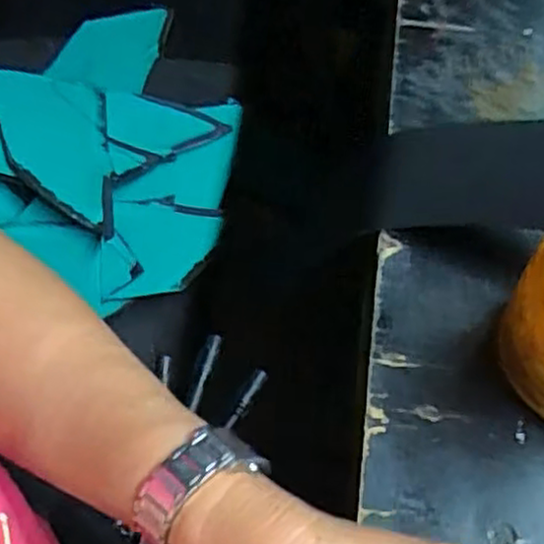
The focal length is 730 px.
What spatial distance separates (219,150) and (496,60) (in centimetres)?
29.0

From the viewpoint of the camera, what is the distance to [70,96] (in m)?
0.669

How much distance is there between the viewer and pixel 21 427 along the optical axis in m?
0.296

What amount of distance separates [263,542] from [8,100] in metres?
0.534

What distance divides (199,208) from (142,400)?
396 mm

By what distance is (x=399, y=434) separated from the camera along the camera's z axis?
34.1 cm

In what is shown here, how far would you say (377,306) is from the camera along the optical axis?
37.4cm

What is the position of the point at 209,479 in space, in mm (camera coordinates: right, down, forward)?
(-21, 71, 246)

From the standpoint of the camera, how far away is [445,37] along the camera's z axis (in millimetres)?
473

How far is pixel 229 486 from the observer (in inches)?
9.70

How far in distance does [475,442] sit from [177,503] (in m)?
0.162

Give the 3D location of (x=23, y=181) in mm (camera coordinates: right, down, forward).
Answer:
(-192, -67, 596)

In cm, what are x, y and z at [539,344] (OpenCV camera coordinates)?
(11.3, 3.1, 29.9)

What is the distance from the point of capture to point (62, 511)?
0.375 meters

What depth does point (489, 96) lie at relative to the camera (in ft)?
1.477

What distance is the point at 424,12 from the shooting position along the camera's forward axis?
48.3cm
